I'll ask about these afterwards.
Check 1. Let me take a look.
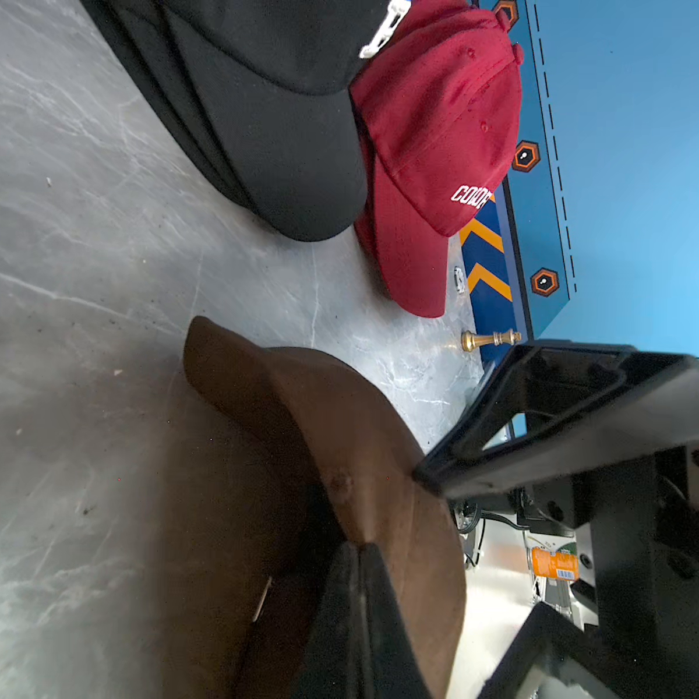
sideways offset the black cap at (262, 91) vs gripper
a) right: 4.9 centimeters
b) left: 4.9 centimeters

b)

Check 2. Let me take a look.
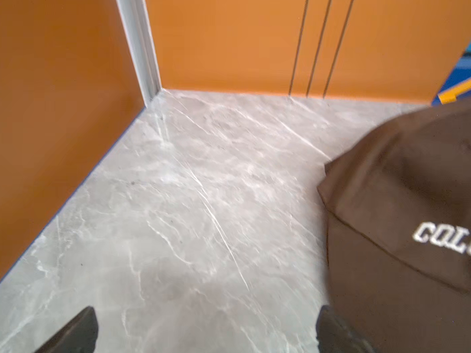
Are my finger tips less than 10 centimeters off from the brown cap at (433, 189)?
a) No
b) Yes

a)

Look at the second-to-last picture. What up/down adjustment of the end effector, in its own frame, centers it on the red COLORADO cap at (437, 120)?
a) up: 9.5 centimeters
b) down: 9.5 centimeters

a)

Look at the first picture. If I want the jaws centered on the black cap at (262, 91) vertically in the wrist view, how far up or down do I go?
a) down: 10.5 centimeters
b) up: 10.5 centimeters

b)

